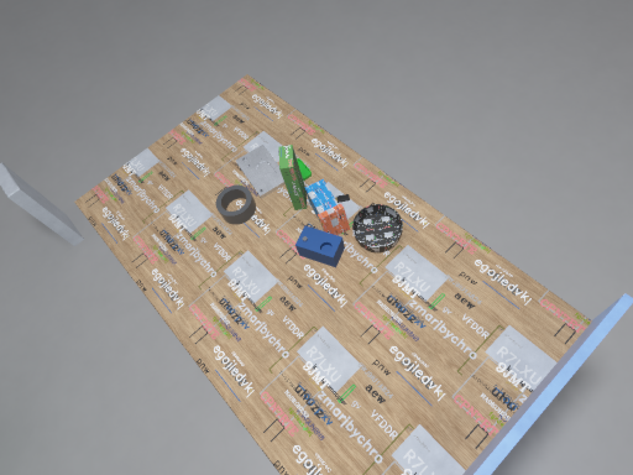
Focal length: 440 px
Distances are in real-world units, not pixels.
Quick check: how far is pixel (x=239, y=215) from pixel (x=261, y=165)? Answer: 20.6 centimeters
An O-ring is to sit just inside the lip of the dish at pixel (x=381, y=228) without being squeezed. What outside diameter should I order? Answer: 12.7 centimeters
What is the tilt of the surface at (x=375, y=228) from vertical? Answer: 90 deg
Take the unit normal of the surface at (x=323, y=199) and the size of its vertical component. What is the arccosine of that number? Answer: 0 deg
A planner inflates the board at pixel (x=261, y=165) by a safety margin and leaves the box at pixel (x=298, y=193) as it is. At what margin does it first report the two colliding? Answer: 3.4 centimeters
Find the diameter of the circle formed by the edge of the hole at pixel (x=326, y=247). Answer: 3.1 centimeters
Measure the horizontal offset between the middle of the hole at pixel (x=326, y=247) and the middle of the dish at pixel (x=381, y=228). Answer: 15.0 centimeters
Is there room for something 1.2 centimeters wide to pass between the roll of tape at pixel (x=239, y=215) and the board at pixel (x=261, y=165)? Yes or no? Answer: yes
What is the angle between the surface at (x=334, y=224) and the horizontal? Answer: 76 deg
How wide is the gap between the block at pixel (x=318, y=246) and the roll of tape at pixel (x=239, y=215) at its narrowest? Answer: 18.7 centimeters
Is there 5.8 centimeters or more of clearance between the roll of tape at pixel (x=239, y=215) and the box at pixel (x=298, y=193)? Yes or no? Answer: yes
